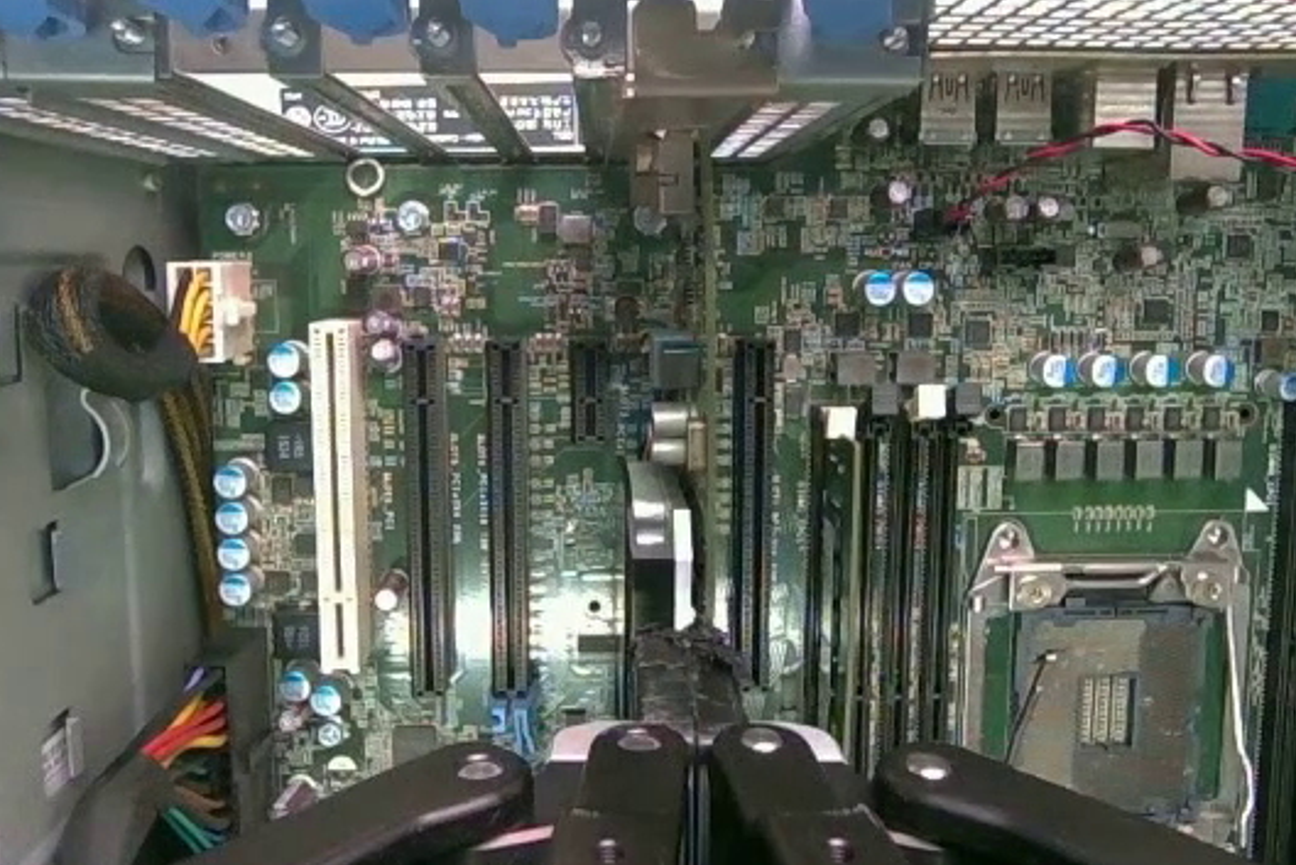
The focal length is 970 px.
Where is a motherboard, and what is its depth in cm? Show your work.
Position in the image: (946, 469)
Edges: (218, 433), (1283, 477)
Size in the image = √((1283 − 218)² + (477 − 433)²) = 1066 px
Real size ≈ 27.4 cm
Depth = focal length × real size / size in the image = 970 × 27.4 / 1066 = 24.9 cm
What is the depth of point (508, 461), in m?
0.242
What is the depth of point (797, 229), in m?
0.240
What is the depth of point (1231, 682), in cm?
25.3
